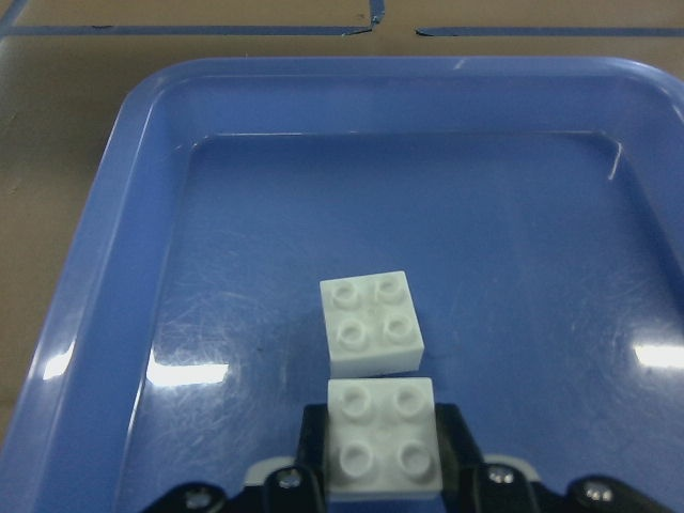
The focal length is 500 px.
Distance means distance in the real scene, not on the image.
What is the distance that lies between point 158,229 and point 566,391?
17.4 centimetres

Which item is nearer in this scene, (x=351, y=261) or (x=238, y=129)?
(x=351, y=261)

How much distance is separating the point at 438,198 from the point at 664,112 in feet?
0.371

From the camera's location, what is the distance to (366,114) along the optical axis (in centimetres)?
25.0

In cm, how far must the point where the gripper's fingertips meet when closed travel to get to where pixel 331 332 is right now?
3.7

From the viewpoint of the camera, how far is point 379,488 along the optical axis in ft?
0.444

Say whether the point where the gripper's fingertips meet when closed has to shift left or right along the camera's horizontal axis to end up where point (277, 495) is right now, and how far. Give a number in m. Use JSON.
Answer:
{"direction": "left", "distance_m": 0.026}

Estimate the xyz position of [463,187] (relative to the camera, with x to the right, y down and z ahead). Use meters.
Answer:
(0.056, -0.033, 0.235)

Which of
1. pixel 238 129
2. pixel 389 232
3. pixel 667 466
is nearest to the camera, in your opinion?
pixel 667 466

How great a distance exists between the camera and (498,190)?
9.23 inches

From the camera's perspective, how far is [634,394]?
0.178 m

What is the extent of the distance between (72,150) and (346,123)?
14.0cm

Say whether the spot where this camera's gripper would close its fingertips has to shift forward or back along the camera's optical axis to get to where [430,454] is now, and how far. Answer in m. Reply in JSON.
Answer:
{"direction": "back", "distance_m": 0.022}

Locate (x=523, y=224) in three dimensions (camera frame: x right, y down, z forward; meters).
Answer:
(0.080, -0.014, 0.223)

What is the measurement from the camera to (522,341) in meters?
0.190

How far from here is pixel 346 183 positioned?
236 mm

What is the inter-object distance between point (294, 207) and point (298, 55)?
0.402ft

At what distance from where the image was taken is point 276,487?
0.109 meters

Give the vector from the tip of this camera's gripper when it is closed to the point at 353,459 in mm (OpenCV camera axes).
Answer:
(-9, -1, -22)

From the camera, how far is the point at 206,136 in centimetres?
25.1

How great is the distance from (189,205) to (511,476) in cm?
17.5

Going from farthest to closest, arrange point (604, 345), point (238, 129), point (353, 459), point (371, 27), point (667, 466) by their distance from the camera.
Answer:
point (371, 27)
point (238, 129)
point (604, 345)
point (667, 466)
point (353, 459)

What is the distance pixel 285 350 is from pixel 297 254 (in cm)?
4.4

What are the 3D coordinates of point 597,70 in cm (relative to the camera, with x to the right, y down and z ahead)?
(12.3, -9.0, 24.0)

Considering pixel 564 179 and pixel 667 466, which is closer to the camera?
pixel 667 466

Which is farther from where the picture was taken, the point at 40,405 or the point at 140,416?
the point at 140,416

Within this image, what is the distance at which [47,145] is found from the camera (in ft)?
0.830
